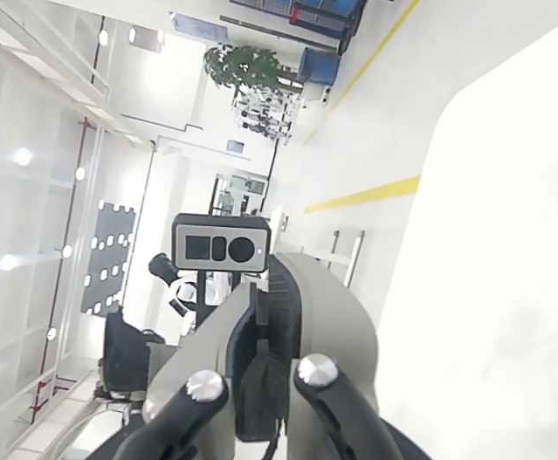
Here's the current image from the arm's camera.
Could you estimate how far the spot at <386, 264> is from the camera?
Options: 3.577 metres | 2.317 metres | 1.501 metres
2.317 metres
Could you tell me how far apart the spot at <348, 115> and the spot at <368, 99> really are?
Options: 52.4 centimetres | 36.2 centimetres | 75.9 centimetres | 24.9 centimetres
52.4 centimetres
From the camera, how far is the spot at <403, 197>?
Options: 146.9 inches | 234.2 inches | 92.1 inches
92.1 inches
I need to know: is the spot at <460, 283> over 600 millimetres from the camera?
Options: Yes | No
No
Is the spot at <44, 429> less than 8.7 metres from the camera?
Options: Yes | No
Yes
